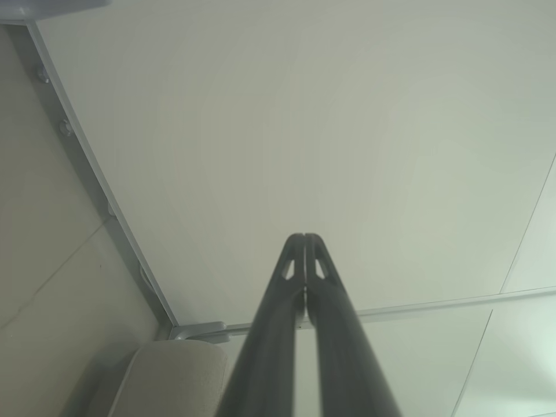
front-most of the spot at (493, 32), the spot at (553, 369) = The spot at (493, 32)
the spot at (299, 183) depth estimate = 68 cm
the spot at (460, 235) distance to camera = 75 cm
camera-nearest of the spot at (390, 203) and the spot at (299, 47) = The spot at (299, 47)
